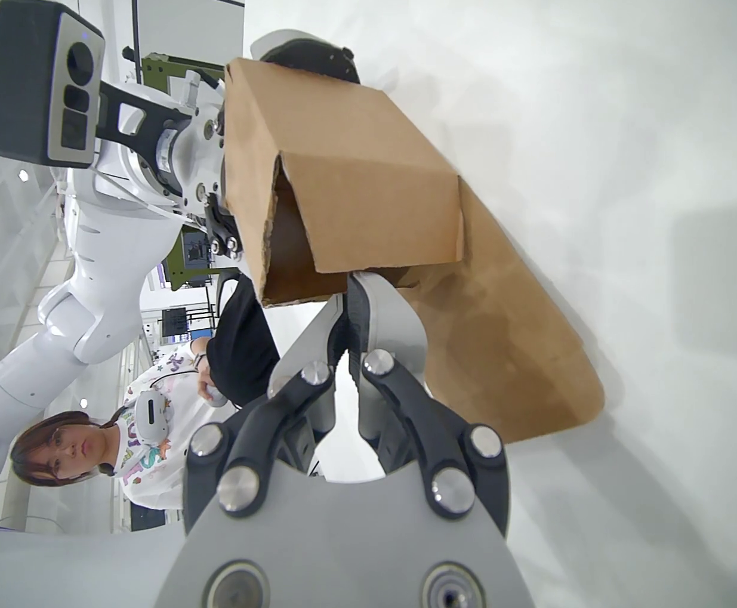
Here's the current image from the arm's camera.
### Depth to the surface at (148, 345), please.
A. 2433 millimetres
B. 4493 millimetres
B

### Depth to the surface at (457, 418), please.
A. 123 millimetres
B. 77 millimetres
B

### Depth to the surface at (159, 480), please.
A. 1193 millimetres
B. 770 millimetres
B

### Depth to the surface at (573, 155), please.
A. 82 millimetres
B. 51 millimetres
A

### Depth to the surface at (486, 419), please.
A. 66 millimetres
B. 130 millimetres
B

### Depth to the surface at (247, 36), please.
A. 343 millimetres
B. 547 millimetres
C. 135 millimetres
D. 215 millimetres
A

